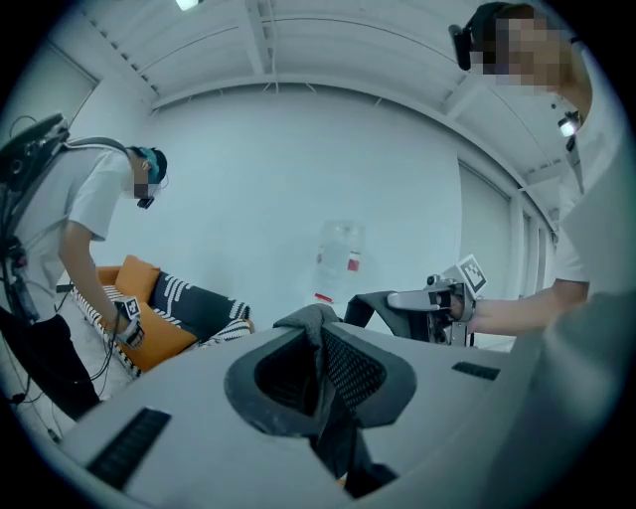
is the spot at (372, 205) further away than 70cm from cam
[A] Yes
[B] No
A

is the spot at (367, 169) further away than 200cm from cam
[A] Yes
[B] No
B

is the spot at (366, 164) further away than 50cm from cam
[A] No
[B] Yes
B

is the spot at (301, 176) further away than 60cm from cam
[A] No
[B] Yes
B

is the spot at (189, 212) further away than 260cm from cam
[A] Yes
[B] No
B

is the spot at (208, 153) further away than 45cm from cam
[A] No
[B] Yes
B

